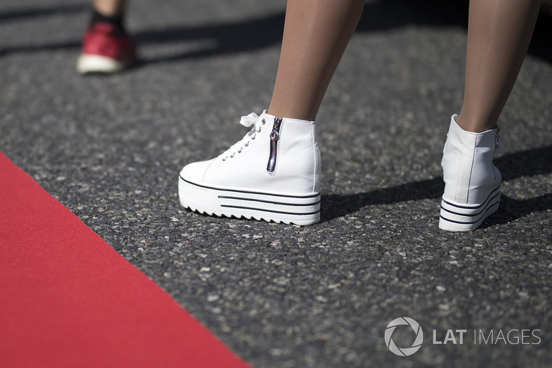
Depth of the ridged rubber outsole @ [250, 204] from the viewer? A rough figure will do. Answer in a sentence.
The estimated depth of the ridged rubber outsole @ [250, 204] from the camera is 1.6 meters.

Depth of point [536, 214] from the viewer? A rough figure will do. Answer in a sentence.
The estimated depth of point [536, 214] from the camera is 1.7 meters.

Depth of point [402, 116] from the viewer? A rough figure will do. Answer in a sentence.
The estimated depth of point [402, 116] from the camera is 2.2 meters.

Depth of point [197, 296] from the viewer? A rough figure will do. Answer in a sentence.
The estimated depth of point [197, 296] from the camera is 1.4 meters.

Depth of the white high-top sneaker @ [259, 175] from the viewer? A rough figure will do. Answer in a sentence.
The estimated depth of the white high-top sneaker @ [259, 175] from the camera is 1.6 meters.

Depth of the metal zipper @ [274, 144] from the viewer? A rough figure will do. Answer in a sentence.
The estimated depth of the metal zipper @ [274, 144] from the camera is 1.6 meters.

